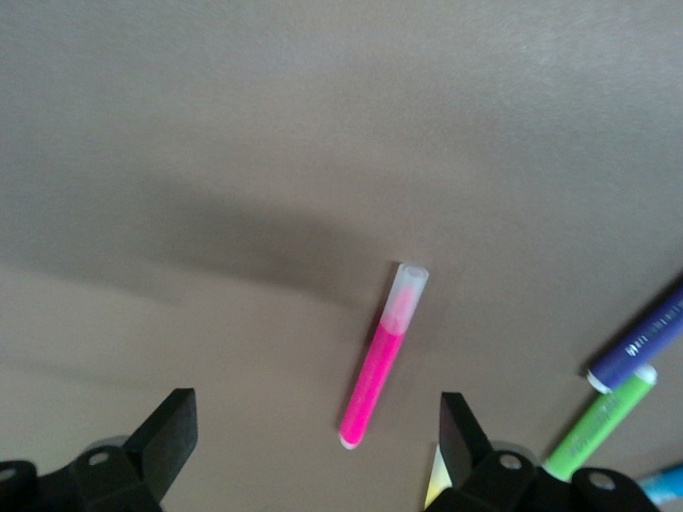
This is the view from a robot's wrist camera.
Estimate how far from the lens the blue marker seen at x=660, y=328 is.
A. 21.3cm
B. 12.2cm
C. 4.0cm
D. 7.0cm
A
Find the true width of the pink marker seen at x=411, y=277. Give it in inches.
0.6in
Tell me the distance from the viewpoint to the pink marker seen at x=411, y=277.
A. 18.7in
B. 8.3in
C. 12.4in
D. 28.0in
B
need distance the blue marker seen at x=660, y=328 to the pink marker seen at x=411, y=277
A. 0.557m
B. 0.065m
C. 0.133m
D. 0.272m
C
